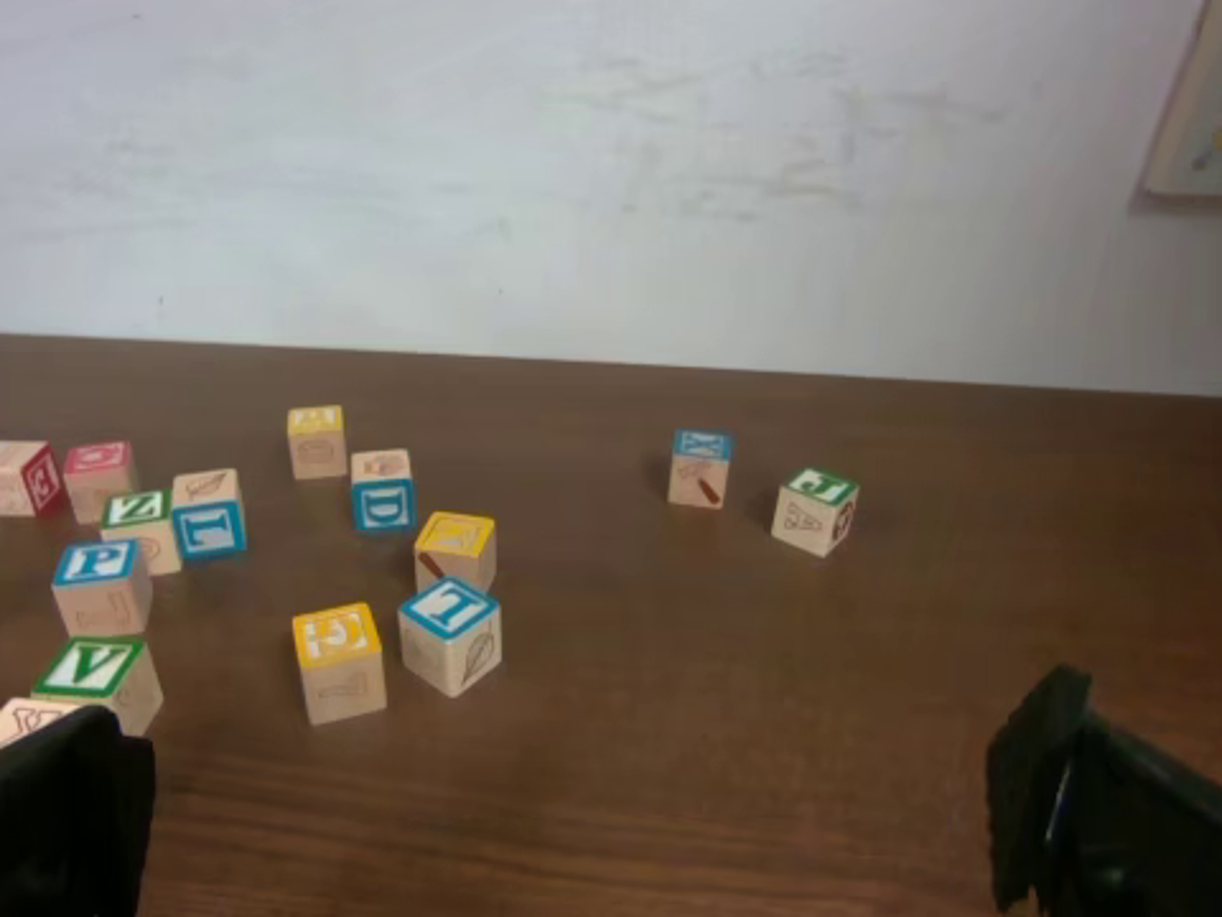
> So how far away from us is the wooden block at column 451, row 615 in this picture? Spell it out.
Thirty-three centimetres.
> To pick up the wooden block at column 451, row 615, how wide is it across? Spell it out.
Five centimetres.
